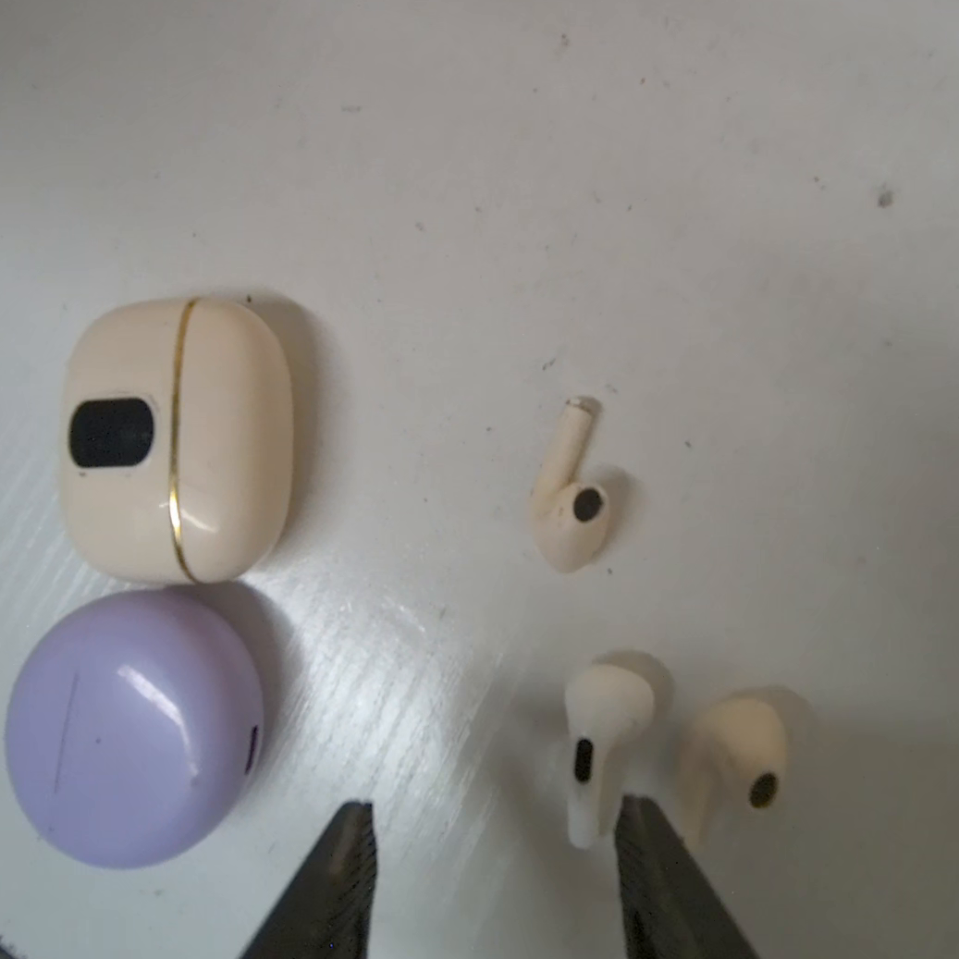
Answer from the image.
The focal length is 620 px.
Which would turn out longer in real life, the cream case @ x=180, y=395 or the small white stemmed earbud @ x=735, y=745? the cream case
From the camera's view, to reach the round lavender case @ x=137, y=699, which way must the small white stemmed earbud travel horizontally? left
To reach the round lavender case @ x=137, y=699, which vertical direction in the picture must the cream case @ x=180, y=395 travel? down
